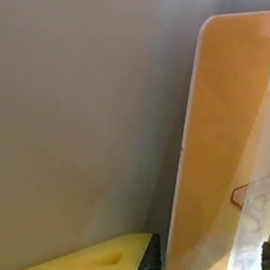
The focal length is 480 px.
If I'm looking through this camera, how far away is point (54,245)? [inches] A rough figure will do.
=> 3
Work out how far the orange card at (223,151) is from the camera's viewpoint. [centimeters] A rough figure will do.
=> 9
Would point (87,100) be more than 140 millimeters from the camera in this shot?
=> No
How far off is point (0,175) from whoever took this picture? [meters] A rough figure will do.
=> 0.07
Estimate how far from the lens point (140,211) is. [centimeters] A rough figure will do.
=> 10
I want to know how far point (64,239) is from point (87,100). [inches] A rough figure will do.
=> 1
